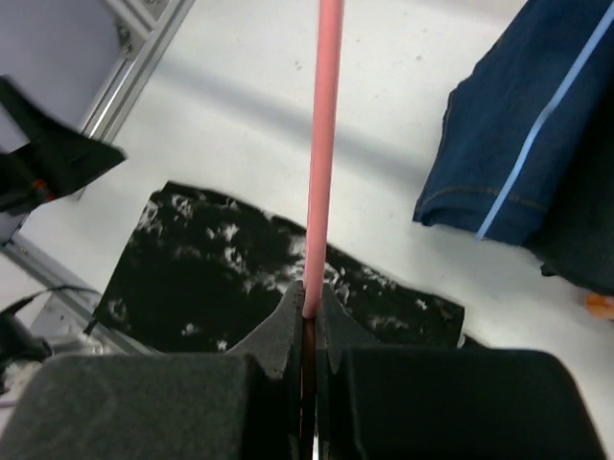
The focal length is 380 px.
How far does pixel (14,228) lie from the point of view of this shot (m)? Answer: 0.645 m
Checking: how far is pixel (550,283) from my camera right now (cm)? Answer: 44.2 cm
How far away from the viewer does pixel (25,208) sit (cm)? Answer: 34.4 cm
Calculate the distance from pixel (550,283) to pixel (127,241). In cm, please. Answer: 58.9 cm
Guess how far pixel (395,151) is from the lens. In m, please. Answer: 0.525 m
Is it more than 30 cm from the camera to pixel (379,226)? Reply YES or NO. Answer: YES
